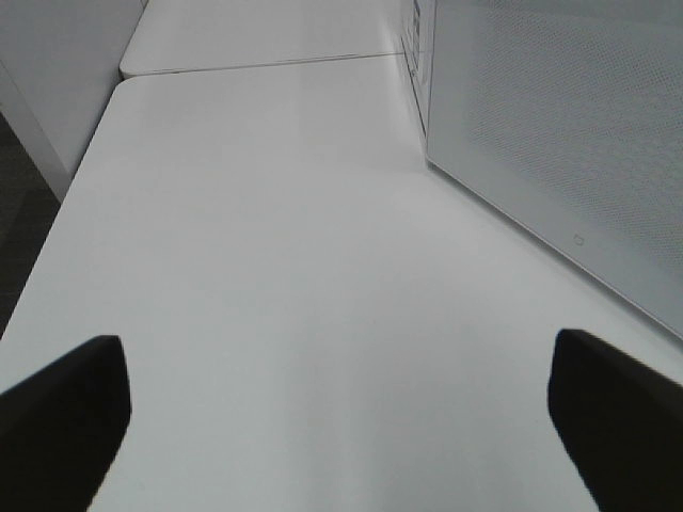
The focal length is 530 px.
d(the white table at (x=267, y=266), the spot at pixel (x=573, y=436)) - 349 millimeters
d(the spot at pixel (x=681, y=179), the spot at pixel (x=386, y=20)) - 506 millimeters
d(the spot at pixel (x=154, y=354), the spot at pixel (x=81, y=66)) - 370 millimeters
d(the spot at pixel (x=650, y=284), the spot at pixel (x=295, y=212)) - 286 millimeters
the spot at pixel (x=573, y=436) observed depth - 112 millimeters
more distant of the spot at pixel (x=650, y=284) / the spot at pixel (x=681, y=179) - the spot at pixel (x=650, y=284)
the spot at pixel (x=386, y=20) depth from viewpoint - 722 millimeters
